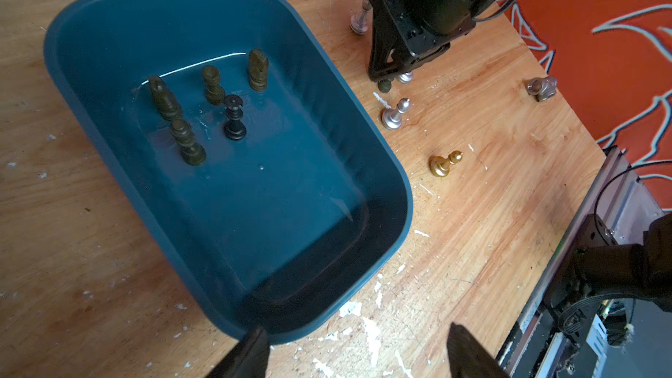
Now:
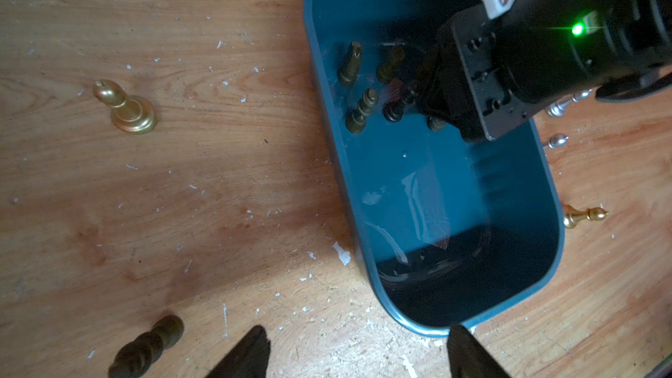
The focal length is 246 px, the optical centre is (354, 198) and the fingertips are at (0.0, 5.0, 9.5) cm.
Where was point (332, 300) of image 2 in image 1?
[218, 341]
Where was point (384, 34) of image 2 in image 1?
[197, 54]
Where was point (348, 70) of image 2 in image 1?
[161, 104]
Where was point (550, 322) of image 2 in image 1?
[450, 265]
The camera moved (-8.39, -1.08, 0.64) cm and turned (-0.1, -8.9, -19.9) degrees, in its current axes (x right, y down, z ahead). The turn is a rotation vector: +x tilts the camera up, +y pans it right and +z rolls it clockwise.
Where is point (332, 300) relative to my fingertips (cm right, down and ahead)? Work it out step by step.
Same point in image 1: (218, 341)
Lens distortion: small
Corrected for the turn = (218, 341) rotated by (0.1, 8.9, 19.9) degrees = (228, 285)
Disparity in x = 228 − 332 = -104 px
Pixels from centre = 228 − 354 = -126 px
Depth = (focal length × move right − pixels from centre × move ahead) ÷ disparity = (246 × (-8.39) − (-126) × 0.64) ÷ (-104) = (-2063.94 − (-80.64)) ÷ (-104) = -1983.3 ÷ (-104) = 19.1 cm
Right of the camera ≈ -1.7 cm
Down from the camera ≈ 7.4 cm
Offset = (right, down, depth) − fingertips = (-1.7, 7.4, 19.1) − (0.0, 5.0, 9.5) = (-1.7, 2.4, 9.6) cm
Would closing now pinch that exact spot? no
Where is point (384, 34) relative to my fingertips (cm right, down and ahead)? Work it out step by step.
Same point in image 1: (197, 54)
Lens distortion: small
Corrected for the turn = (197, 54) rotated by (0.1, 8.9, 19.9) degrees = (298, 27)
Disparity in x = 298 − 384 = -86 px
Pixels from centre = 298 − 354 = -56 px
Depth = (focal length × move right − pixels from centre × move ahead) ÷ disparity = (246 × (-8.39) − (-56) × 0.64) ÷ (-86) = (-2063.94 − (-35.84)) ÷ (-86) = -2028.1 ÷ (-86) = 23.6 cm
Right of the camera ≈ 2.9 cm
Down from the camera ≈ -14.7 cm
Offset = (right, down, depth) − fingertips = (2.9, -14.7, 23.6) − (0.0, 5.0, 9.5) = (2.9, -19.7, 14.1) cm
Would closing now pinch that exact spot? no
